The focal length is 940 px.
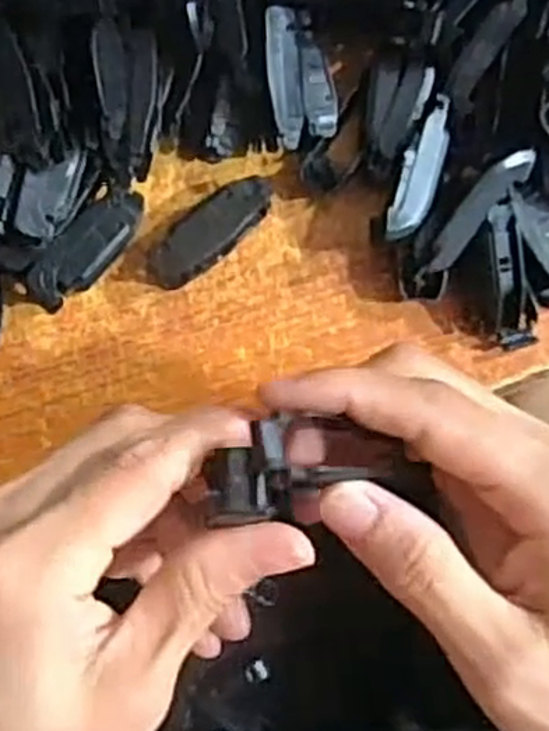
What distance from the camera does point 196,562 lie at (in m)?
0.226

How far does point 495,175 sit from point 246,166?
0.086 metres

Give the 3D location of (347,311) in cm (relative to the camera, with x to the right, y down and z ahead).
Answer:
(2.5, -1.9, 32.8)

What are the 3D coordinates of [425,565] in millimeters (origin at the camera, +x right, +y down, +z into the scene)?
(34, 45, 228)

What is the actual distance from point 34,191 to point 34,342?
0.182 feet

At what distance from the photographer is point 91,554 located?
21.5 cm

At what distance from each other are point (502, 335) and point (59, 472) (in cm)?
16.4

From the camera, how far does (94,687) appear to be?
0.217 meters

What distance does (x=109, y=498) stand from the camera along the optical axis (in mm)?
218

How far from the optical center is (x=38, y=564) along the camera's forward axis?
20.7cm

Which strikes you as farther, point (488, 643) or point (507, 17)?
point (507, 17)

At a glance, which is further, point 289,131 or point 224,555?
point 289,131

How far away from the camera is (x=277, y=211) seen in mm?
330

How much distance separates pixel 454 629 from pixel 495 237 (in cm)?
13.9

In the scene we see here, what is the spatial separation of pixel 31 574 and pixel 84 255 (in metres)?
0.129

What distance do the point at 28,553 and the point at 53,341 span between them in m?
0.122

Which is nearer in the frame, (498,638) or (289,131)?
(498,638)

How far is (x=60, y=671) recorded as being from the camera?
0.212m

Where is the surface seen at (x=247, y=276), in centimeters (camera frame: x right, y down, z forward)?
(-1.0, -3.1, 32.6)

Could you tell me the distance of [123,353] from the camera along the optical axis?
319mm

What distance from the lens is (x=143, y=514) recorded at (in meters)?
0.222
